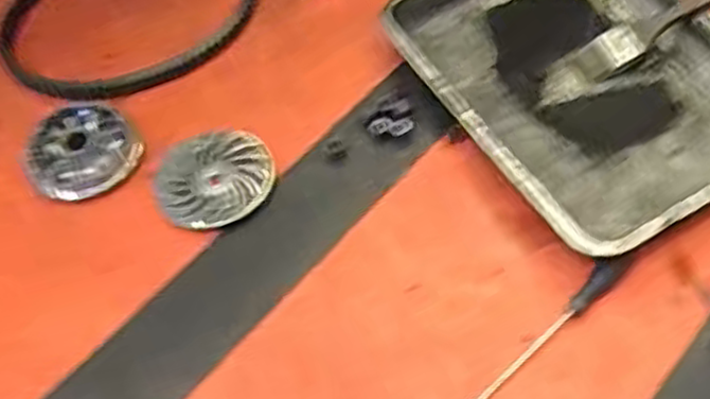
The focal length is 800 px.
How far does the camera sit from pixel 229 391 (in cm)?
68.5

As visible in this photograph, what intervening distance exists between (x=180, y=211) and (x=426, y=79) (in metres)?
0.278

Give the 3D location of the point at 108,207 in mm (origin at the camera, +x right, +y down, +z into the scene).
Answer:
(-246, 9, 827)

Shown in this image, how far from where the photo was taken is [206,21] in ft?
3.354

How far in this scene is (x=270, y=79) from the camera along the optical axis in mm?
894

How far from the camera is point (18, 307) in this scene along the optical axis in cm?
76.7

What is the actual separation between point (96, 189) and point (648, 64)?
585 mm

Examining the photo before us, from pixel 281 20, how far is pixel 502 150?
1.040 ft

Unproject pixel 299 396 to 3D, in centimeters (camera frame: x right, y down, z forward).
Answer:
(-4.7, 16.6, 67.6)

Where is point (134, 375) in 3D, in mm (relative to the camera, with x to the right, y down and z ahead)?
(-202, 162, 750)

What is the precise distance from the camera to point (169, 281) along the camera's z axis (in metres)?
0.781

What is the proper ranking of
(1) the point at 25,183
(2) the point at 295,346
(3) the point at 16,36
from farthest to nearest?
(3) the point at 16,36
(1) the point at 25,183
(2) the point at 295,346

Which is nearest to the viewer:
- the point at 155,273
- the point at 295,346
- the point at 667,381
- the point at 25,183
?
the point at 667,381

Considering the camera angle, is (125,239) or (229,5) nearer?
(125,239)

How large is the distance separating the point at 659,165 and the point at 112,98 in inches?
23.36

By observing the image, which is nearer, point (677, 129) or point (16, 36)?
point (677, 129)

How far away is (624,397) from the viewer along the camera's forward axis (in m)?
0.638

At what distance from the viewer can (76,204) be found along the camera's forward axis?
84.1cm

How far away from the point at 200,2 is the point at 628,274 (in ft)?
2.034

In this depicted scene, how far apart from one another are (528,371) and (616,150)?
9.91 inches

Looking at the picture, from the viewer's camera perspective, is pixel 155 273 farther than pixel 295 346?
Yes

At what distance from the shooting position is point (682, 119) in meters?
0.789

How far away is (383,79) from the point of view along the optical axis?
864mm
